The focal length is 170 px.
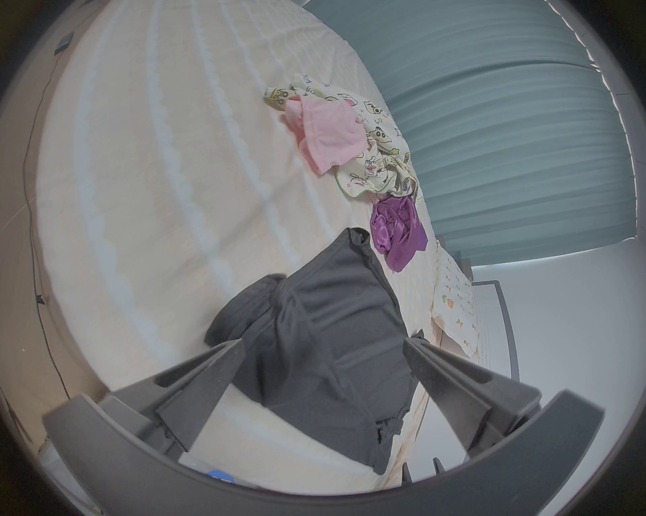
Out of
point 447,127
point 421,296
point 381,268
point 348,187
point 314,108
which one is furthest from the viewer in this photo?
point 447,127

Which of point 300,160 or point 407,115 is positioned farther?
point 407,115

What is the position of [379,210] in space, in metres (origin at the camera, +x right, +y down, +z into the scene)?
(0.128, -0.107, 0.373)

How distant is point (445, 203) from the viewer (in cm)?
126.2

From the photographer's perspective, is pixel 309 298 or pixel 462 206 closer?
pixel 309 298

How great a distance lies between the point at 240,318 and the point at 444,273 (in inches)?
42.59

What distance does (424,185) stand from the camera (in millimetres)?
1287

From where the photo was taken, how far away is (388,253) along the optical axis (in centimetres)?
38.5

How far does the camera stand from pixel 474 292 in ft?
3.320

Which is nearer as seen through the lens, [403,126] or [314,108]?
[314,108]

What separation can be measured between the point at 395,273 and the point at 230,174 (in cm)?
40.8

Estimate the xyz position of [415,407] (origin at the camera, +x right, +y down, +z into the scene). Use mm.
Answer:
(381, 612, 523)

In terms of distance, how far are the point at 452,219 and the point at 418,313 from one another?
121.7 centimetres

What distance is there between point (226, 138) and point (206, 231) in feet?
0.354

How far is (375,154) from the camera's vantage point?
0.902ft

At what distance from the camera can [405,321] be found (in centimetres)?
45.3

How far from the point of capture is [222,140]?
0.483 feet

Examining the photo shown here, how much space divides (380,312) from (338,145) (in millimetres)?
307

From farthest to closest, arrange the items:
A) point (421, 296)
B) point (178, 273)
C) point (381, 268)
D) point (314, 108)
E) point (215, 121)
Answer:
point (421, 296) > point (381, 268) > point (314, 108) > point (215, 121) > point (178, 273)

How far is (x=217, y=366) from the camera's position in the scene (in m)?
0.064

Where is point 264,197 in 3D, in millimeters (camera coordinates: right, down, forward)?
(-63, -66, 181)

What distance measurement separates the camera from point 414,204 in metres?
0.369

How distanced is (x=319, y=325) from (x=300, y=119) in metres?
0.275
